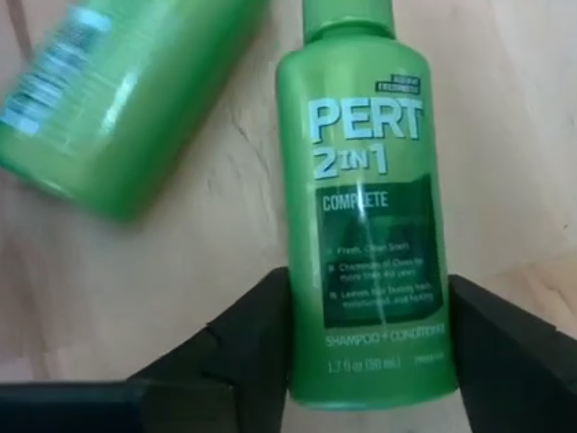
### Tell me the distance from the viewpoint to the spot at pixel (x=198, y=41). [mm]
95 mm

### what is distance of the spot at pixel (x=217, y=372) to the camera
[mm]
62 mm

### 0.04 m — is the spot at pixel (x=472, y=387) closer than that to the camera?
No

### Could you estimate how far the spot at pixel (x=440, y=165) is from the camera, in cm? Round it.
11 cm

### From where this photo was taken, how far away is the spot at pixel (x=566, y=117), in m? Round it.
0.12 m

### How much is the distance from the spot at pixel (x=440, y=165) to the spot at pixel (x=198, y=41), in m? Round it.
0.07 m

